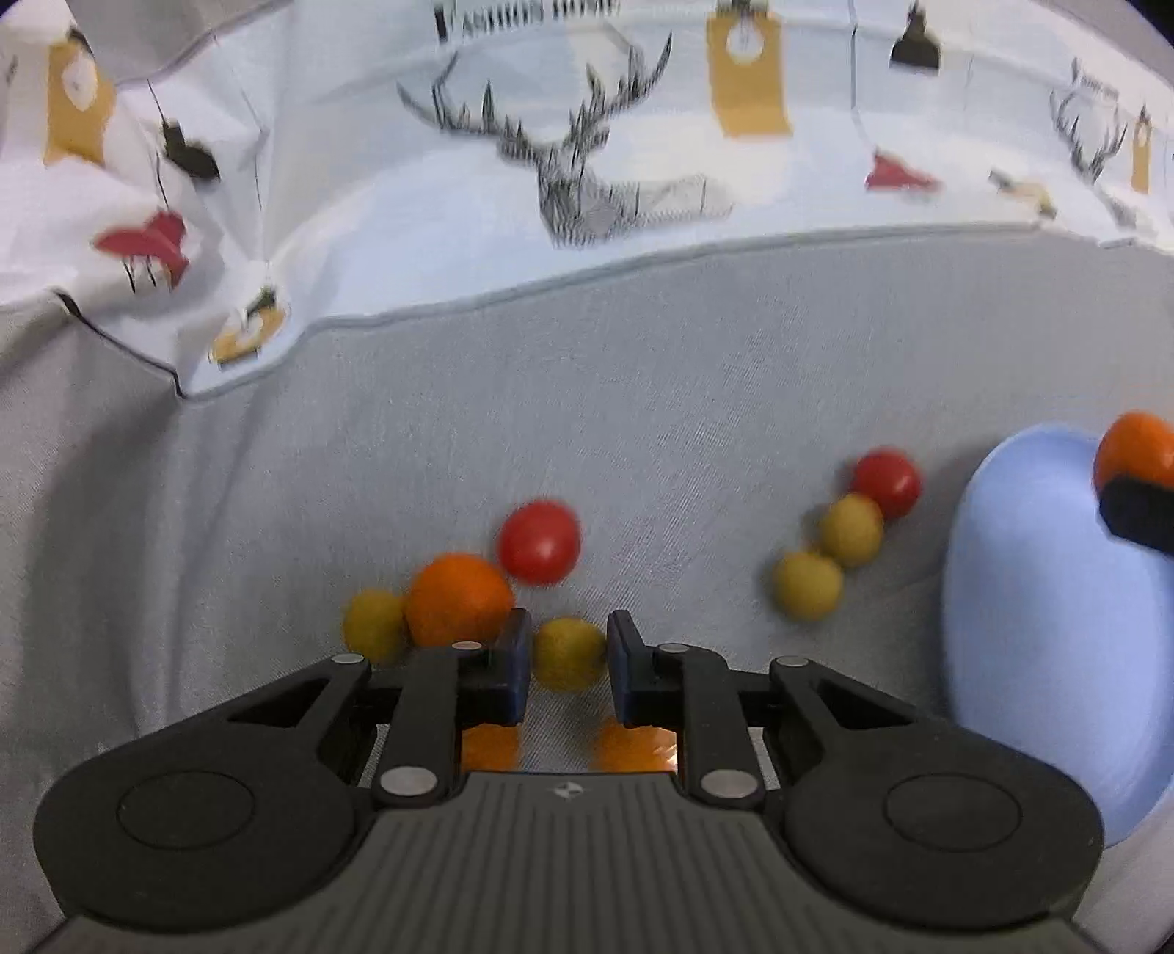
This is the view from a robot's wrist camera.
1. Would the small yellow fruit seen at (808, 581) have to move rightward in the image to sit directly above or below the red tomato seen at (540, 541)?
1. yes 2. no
2
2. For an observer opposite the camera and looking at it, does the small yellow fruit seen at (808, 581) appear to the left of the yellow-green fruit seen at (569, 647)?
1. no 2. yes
2
